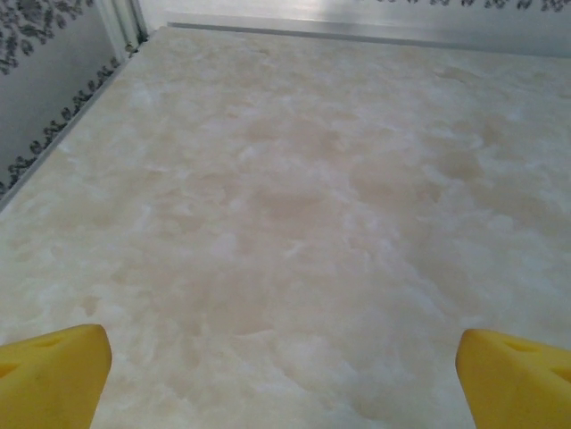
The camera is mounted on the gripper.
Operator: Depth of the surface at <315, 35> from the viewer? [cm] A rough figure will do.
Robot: 44 centimetres
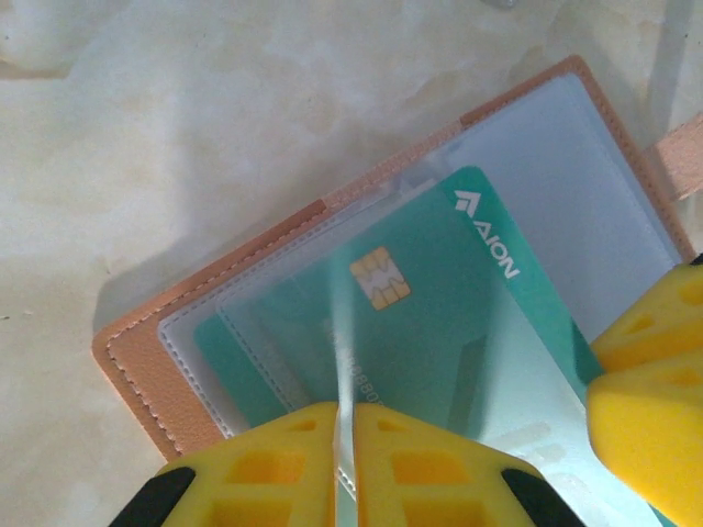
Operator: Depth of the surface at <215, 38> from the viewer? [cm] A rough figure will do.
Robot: 10 centimetres
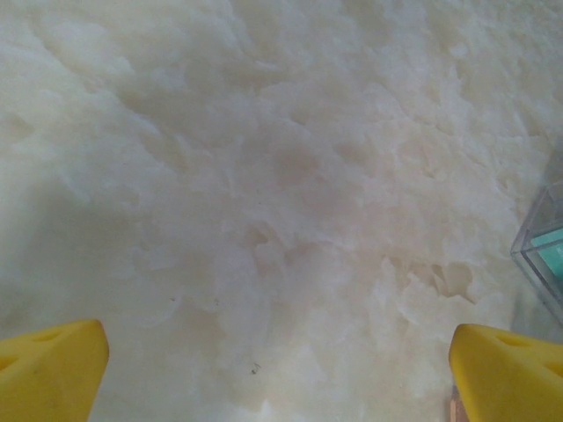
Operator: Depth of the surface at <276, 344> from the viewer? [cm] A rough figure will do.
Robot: 18 centimetres
